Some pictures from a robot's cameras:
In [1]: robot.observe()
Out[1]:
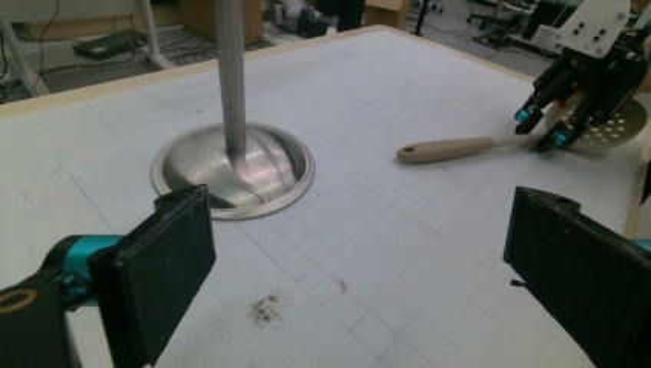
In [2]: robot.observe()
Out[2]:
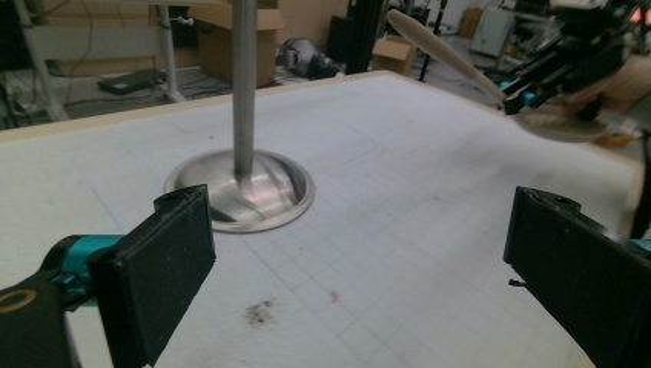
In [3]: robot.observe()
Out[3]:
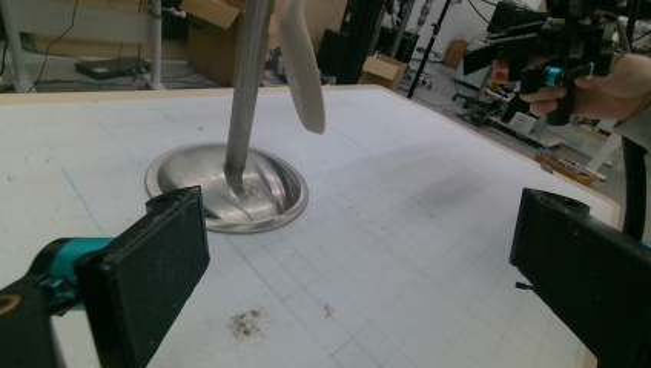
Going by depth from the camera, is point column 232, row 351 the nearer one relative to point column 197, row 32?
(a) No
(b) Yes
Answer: (b)
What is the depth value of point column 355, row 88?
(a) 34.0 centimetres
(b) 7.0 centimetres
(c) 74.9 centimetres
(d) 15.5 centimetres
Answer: (c)
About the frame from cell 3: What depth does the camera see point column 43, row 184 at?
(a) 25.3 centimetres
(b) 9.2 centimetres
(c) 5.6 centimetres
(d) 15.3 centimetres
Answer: (a)
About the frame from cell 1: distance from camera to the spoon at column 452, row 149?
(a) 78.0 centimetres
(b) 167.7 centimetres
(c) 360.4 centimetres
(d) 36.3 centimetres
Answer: (d)
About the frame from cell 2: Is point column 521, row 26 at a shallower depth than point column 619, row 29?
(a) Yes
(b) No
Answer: (b)
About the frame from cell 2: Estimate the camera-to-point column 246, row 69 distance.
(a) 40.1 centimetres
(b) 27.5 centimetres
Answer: (b)
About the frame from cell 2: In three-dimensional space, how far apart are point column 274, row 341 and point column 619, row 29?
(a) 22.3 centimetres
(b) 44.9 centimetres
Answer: (b)
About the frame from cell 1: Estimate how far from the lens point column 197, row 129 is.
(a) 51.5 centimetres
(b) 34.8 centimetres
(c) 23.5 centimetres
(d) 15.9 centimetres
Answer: (b)
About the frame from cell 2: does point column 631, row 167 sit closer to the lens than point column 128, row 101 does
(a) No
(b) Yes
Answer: (b)
